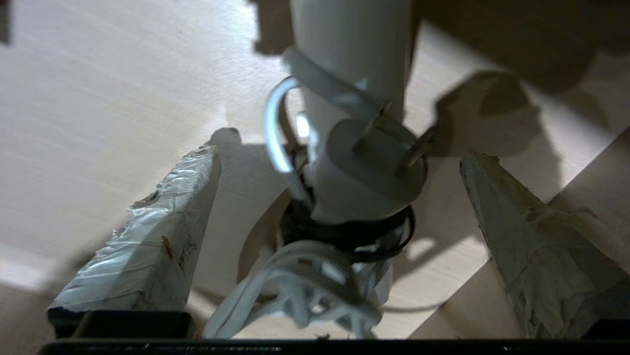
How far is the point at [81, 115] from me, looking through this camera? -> 15.1 centimetres
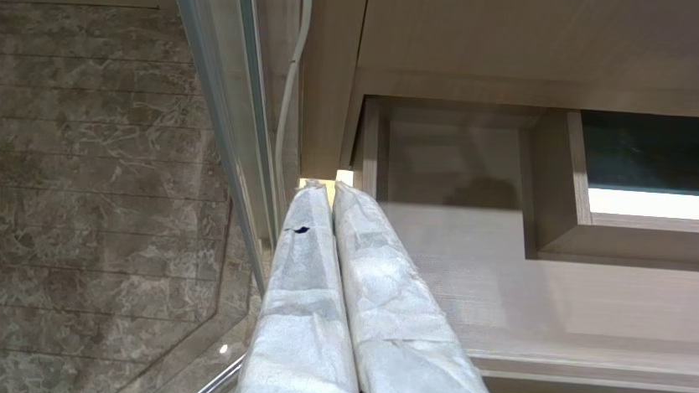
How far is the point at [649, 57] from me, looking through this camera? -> 54.9 centimetres
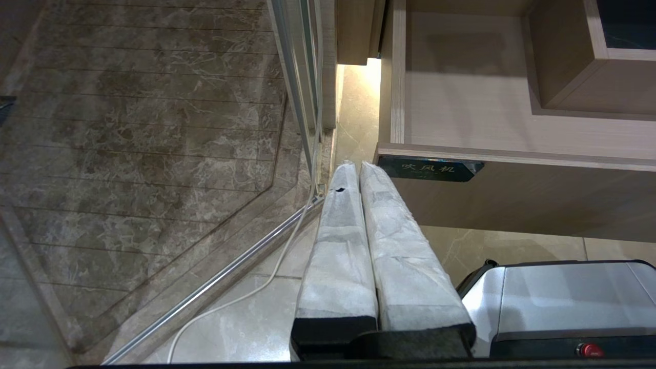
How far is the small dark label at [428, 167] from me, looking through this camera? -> 29.7 centimetres
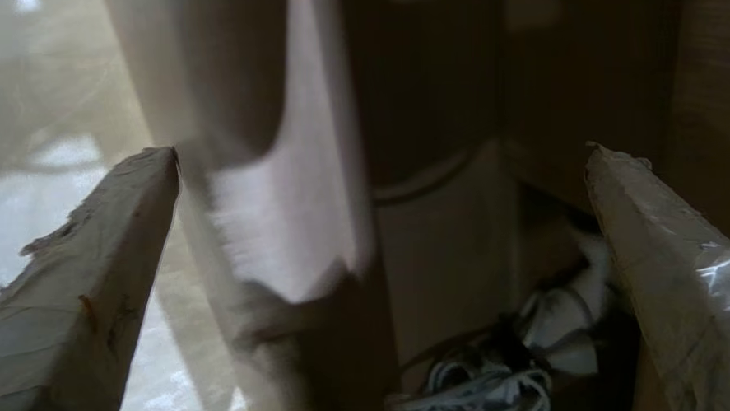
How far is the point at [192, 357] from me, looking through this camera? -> 54.9 centimetres
